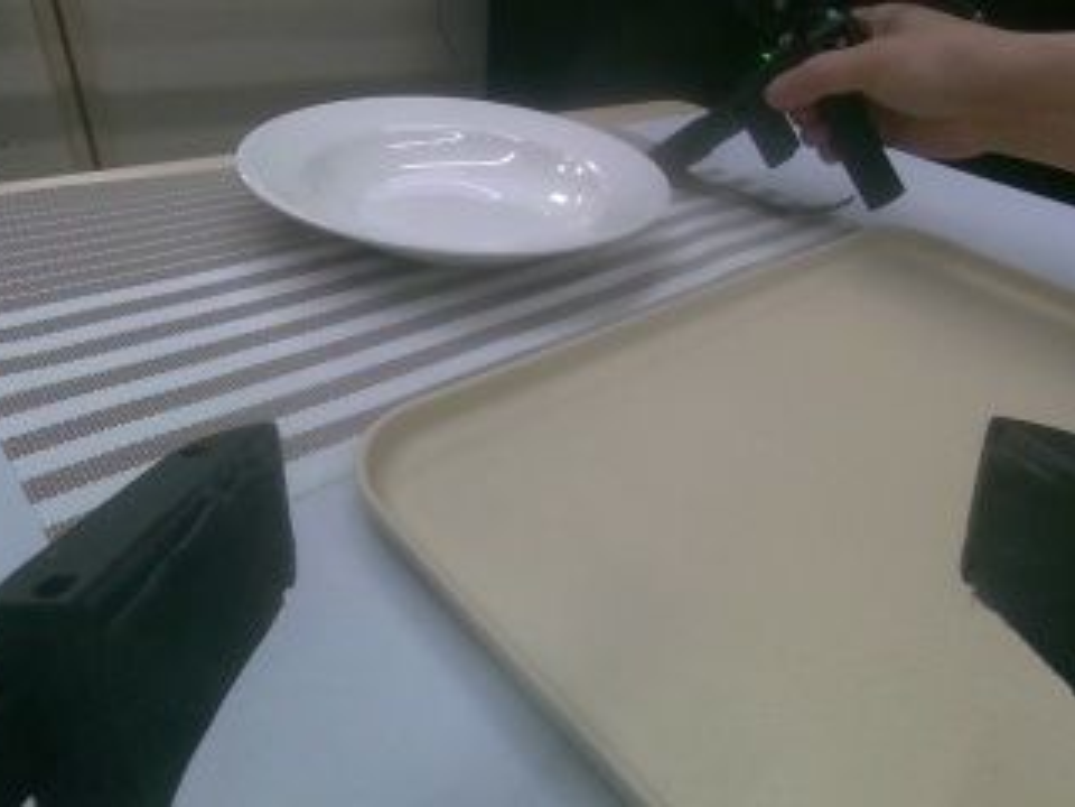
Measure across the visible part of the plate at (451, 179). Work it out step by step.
Physical size ≈ 20.5 cm
Opposite edges: (246, 181), (666, 181)
Size in the image = 666 − 246 = 420 px
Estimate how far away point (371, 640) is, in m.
0.18
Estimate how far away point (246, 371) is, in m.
0.26
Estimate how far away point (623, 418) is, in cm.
26.5
